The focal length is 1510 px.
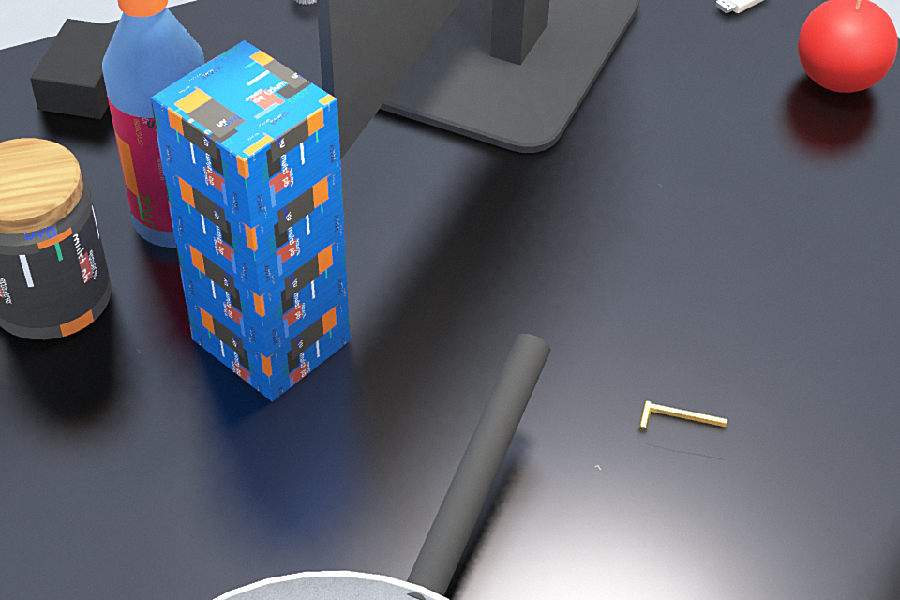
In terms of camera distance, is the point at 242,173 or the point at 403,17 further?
the point at 403,17

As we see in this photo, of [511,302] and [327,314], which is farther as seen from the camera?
[511,302]

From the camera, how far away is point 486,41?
1163 millimetres

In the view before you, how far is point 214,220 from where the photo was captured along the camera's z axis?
0.85 meters

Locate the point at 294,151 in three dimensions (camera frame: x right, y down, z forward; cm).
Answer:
(-8.4, -8.0, 81.6)

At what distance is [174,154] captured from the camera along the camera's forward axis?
83.7 centimetres

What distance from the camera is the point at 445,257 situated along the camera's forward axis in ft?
3.35

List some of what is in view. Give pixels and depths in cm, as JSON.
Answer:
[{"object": "box", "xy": [74, 70], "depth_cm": 110.0}]

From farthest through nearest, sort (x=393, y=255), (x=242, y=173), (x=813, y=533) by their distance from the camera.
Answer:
(x=393, y=255), (x=813, y=533), (x=242, y=173)

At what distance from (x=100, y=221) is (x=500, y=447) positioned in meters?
0.36

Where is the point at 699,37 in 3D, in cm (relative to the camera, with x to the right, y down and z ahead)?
(19.7, -20.6, 118.6)

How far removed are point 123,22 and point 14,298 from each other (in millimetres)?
183

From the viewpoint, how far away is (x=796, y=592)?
85.1cm

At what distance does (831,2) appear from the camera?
111.8 cm

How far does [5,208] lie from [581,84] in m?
0.45

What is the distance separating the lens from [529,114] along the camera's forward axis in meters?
1.11

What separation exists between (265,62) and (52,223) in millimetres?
171

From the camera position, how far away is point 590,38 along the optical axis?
116.7cm
